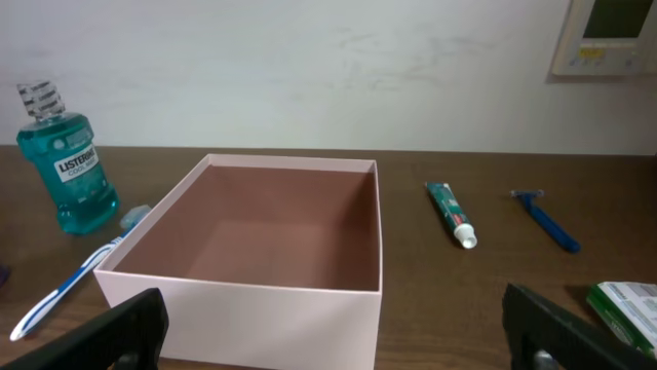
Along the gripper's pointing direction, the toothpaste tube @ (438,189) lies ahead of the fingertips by 35.2 centimeters.
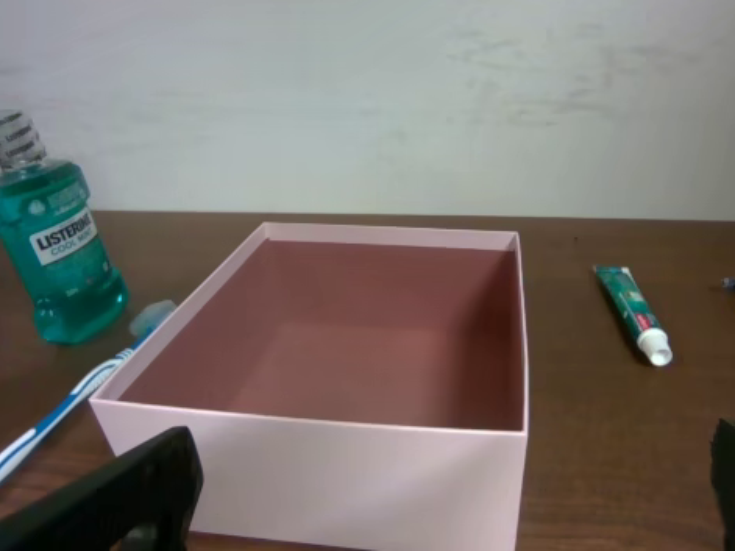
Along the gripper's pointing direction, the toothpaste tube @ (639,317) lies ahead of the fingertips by 27.7 centimeters.
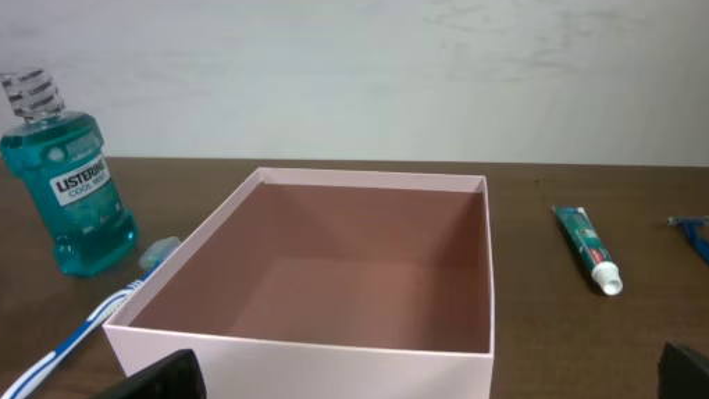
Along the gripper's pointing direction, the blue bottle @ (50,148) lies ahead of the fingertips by 27.1 centimeters.
